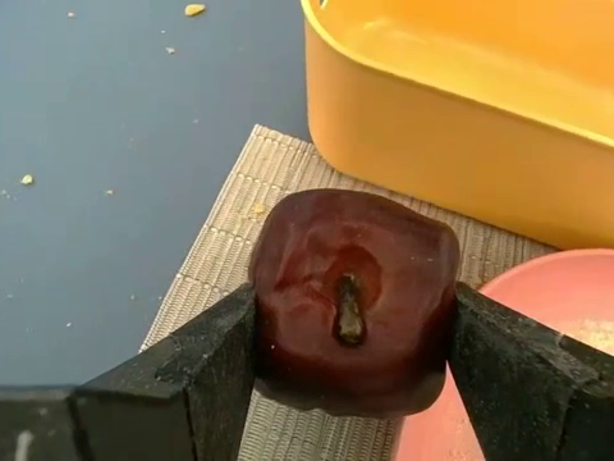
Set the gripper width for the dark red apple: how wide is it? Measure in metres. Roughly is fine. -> 0.05m
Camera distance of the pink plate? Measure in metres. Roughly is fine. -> 0.17m
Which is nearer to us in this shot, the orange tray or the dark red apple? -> the dark red apple
